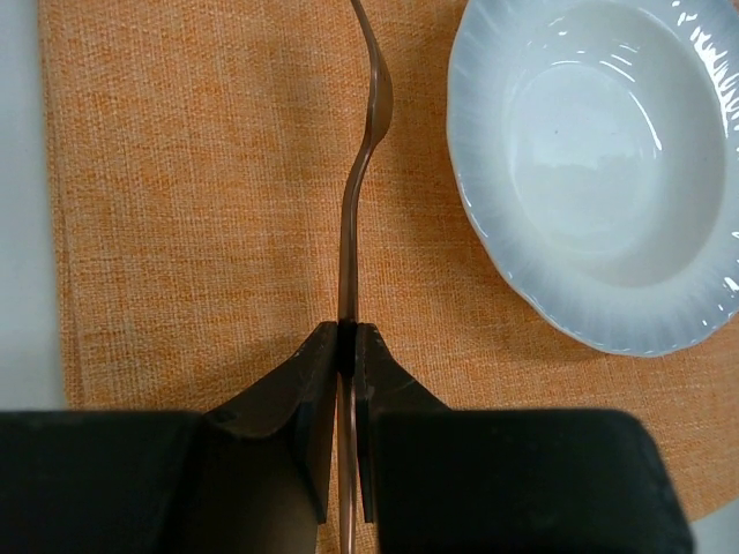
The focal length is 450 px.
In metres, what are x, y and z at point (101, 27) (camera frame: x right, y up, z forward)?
(-0.090, 0.085, 0.148)

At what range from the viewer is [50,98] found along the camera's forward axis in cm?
14.3

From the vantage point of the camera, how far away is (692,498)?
0.736 feet

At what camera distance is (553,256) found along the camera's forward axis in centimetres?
17.7

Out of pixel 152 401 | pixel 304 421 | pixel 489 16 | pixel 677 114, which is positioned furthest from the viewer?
pixel 677 114

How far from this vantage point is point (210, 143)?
16.3cm

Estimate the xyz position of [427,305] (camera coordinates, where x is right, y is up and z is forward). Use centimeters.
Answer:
(2.3, -0.9, 19.1)

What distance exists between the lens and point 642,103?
0.224 metres

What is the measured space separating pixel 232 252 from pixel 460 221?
0.318 ft

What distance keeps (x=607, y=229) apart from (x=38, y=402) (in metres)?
0.244

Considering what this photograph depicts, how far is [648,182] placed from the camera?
225mm

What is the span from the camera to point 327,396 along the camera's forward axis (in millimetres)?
106

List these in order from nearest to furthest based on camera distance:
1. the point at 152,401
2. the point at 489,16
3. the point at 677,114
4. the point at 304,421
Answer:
1. the point at 304,421
2. the point at 152,401
3. the point at 489,16
4. the point at 677,114

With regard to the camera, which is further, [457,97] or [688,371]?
[688,371]

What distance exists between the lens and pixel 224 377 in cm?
16.0

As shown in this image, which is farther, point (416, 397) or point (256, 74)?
point (256, 74)

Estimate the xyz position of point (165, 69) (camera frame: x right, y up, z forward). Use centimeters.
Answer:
(-7.3, 7.5, 15.7)

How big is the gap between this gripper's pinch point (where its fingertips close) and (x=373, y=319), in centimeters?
3.4

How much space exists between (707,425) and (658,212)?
11.0cm

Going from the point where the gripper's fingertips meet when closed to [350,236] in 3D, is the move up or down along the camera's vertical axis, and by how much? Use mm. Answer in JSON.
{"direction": "up", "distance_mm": 33}

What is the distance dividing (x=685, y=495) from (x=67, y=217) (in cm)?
29.3

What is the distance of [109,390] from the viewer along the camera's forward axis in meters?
0.141

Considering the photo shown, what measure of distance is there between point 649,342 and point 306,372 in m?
0.155

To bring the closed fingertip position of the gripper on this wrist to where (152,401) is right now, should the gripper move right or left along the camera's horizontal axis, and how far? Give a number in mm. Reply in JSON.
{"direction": "left", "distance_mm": 66}

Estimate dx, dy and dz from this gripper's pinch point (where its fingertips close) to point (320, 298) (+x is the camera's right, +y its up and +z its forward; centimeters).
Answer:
(-1.4, 1.0, 2.7)

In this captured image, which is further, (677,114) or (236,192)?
(677,114)

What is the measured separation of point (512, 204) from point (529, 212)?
0.033m
